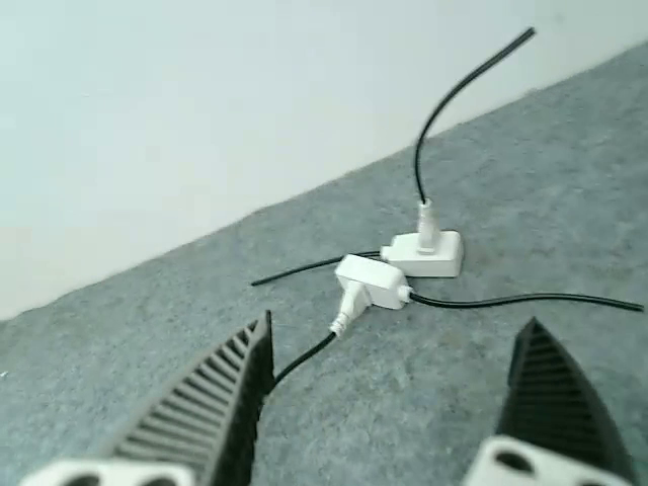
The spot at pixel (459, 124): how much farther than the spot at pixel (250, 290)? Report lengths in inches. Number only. 2.7
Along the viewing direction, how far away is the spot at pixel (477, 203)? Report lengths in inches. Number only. 14.8
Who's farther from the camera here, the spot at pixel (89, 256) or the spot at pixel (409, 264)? spot at pixel (89, 256)
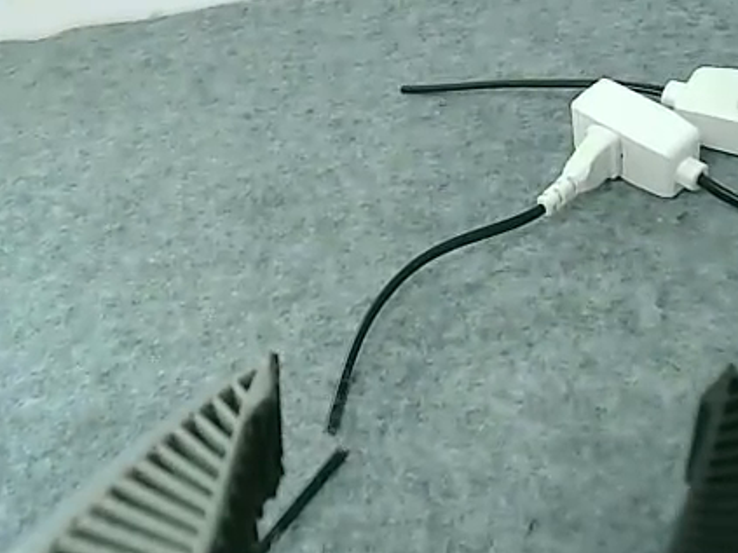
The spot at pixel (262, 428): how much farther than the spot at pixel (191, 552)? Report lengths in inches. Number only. 0.9
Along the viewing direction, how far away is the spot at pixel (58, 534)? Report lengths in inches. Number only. 3.4
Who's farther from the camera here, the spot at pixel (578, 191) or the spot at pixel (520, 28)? spot at pixel (520, 28)
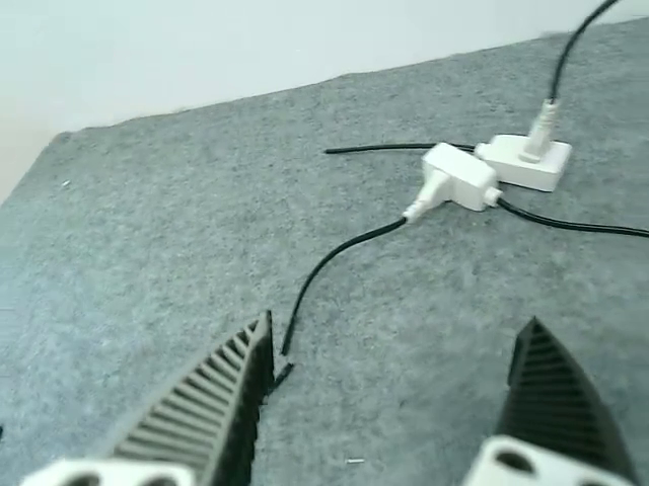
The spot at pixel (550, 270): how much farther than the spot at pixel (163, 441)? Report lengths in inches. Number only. 7.2
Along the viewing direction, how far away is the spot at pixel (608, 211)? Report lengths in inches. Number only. 11.0
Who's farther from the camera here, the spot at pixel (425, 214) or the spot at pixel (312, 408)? spot at pixel (425, 214)
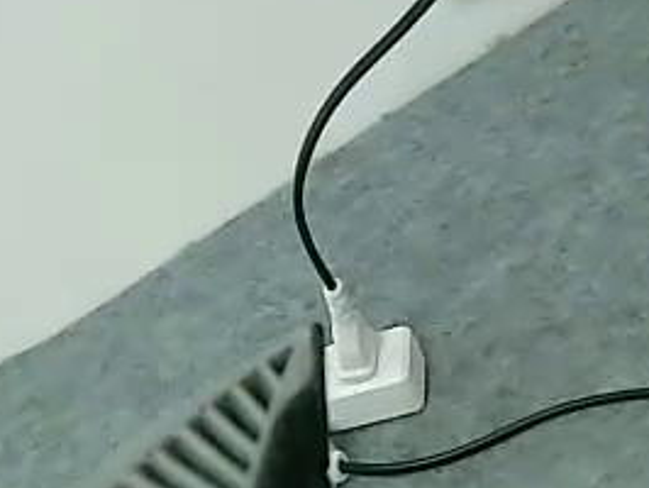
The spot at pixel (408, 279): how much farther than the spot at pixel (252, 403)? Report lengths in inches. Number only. 14.4
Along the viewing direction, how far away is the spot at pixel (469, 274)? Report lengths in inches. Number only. 18.1
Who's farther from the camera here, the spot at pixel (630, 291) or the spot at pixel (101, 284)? spot at pixel (101, 284)
